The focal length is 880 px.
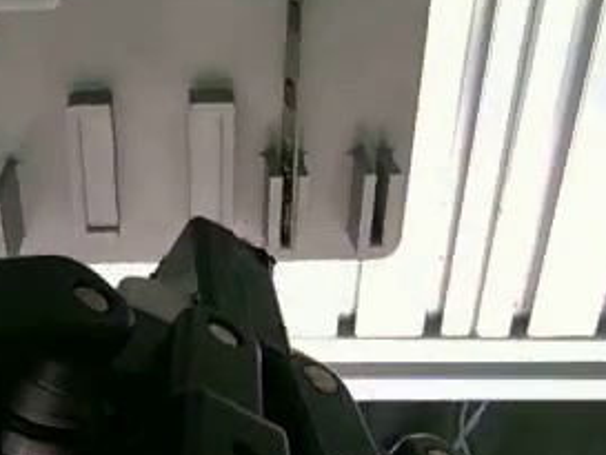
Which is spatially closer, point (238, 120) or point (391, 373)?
point (238, 120)

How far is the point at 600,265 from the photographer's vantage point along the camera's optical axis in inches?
16.32

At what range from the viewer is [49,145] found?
0.348m

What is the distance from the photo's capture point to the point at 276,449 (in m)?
0.097

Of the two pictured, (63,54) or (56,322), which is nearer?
(56,322)

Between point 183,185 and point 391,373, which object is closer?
point 183,185

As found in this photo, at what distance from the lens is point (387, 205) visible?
0.357 metres

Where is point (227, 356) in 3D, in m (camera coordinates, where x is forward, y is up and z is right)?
(0.116, -0.017, -0.010)

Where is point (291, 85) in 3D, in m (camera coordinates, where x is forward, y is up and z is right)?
(0.350, 0.054, -0.005)

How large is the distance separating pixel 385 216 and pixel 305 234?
38 mm

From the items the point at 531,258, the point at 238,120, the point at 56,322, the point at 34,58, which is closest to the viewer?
the point at 56,322

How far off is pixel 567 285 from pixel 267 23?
0.183 m

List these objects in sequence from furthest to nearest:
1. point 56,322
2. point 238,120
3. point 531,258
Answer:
point 531,258, point 238,120, point 56,322

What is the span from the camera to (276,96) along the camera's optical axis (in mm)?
353

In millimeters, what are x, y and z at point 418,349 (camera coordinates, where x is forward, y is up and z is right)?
(423, -58, 53)

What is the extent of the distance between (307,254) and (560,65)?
0.123m

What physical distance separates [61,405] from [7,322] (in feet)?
0.049

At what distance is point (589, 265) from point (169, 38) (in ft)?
0.694

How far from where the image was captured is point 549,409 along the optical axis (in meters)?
1.501

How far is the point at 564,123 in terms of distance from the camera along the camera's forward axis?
0.385 meters

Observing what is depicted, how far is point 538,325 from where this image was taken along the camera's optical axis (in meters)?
0.424

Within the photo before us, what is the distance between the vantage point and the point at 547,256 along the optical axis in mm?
409

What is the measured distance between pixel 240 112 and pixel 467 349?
0.161m
